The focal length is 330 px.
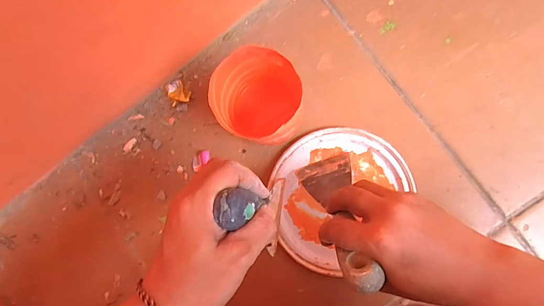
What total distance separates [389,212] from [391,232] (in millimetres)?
15

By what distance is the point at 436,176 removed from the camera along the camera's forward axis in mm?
413

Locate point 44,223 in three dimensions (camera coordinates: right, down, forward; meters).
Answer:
(-0.319, 0.100, 0.468)

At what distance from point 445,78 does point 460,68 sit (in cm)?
2.2

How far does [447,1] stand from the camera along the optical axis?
0.42m

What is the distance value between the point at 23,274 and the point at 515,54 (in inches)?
28.01

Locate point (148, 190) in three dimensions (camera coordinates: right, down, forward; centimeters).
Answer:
(-16.7, 5.1, 45.2)

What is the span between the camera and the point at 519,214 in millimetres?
399

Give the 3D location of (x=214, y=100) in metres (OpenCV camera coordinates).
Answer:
(-0.056, -0.051, 0.325)

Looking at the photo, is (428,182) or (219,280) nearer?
(219,280)

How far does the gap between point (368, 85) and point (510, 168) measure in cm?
19.7

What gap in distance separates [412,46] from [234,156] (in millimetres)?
269

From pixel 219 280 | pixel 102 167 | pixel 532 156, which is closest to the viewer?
pixel 219 280

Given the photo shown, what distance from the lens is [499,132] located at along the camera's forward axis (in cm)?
40.3

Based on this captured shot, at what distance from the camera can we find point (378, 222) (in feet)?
0.78

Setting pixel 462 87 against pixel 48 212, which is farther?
pixel 48 212

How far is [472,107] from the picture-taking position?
1.343 ft

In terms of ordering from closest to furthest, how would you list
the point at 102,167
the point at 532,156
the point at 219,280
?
the point at 219,280, the point at 532,156, the point at 102,167

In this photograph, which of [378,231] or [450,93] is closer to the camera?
[378,231]

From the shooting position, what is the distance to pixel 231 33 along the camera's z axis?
45.1cm

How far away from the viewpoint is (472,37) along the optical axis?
1.358 ft

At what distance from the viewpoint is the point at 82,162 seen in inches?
18.25

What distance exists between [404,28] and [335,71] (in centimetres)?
10.2
